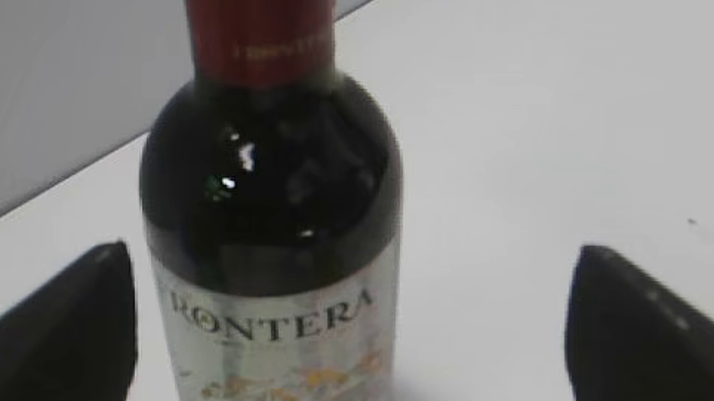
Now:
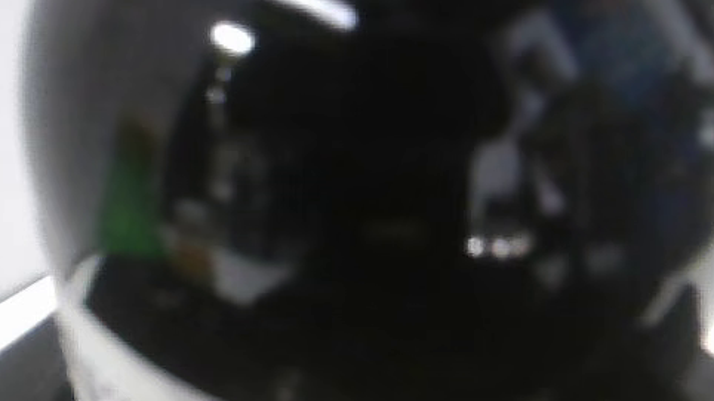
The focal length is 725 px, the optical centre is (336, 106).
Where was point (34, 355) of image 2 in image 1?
on the gripper
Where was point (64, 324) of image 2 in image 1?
on the gripper
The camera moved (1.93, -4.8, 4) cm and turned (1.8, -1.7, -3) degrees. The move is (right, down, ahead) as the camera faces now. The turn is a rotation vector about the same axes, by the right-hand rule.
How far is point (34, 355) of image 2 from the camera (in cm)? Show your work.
In image 1: it moves with the camera, so can't triangulate
Depth ≈ 8.4 cm
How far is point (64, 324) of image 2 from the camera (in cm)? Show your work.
In image 1: it moves with the camera, so can't triangulate
Depth ≈ 9.1 cm
